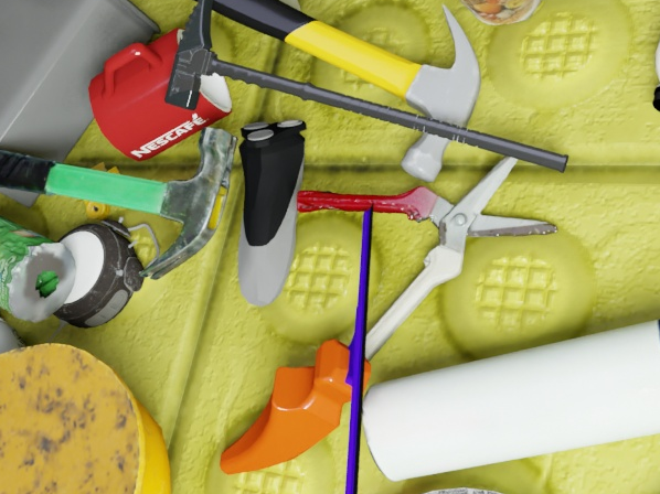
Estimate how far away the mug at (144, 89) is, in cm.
89.0
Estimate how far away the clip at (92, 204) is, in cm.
94.3
